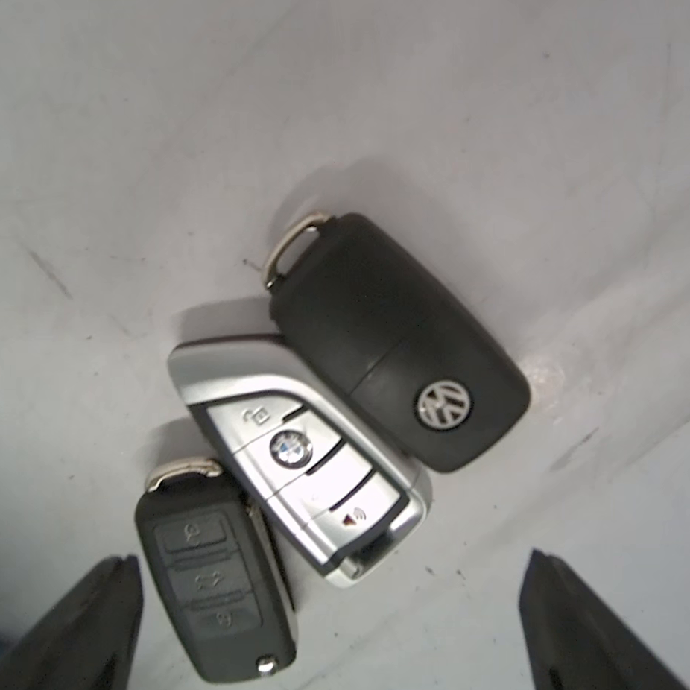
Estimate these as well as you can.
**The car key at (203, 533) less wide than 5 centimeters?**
yes

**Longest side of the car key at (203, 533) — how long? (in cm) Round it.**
around 7 centimeters

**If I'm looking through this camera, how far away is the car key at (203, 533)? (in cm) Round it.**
around 13 centimeters

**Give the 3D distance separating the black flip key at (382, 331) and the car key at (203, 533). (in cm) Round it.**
around 7 centimeters

